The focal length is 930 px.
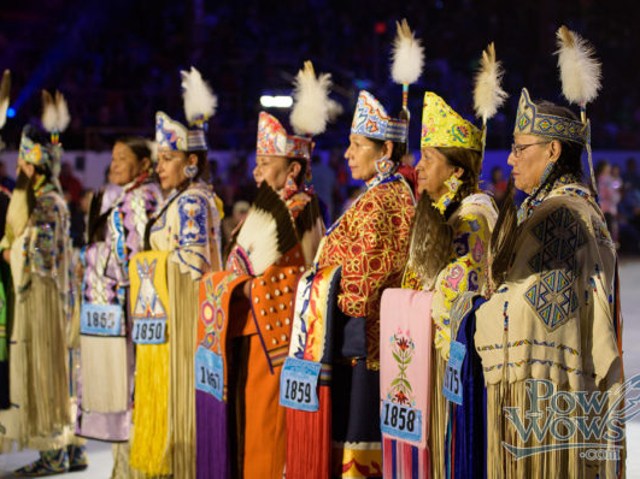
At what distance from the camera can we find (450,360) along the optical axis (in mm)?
2955

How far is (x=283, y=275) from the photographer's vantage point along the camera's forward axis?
3.86 metres

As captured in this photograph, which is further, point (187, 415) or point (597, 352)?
point (187, 415)

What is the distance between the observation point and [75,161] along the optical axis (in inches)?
454

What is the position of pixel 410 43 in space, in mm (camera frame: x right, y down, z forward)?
(349, -757, 3594)

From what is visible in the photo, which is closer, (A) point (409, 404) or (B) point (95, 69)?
(A) point (409, 404)

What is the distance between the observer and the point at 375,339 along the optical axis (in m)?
3.47

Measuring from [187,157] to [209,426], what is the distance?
134cm

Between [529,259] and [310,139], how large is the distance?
1.70 meters

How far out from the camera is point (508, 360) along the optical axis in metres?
2.72

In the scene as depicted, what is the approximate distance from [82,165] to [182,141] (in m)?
7.38

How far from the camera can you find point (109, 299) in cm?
476

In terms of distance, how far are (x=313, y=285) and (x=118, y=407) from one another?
169 cm

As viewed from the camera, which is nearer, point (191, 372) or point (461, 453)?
point (461, 453)

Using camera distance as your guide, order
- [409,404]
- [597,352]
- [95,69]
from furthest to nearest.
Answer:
[95,69], [409,404], [597,352]

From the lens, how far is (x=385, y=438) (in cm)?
327

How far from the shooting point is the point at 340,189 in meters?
13.0

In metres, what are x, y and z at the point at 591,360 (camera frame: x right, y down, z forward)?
(0.77, 0.35, 2.66)

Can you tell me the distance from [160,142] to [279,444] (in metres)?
1.62

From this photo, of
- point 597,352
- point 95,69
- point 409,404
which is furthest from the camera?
point 95,69

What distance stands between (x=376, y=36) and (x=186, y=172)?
36.9 feet

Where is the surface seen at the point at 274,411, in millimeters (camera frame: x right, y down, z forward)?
(-191, 717, 3877)

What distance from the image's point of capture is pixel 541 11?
1570cm
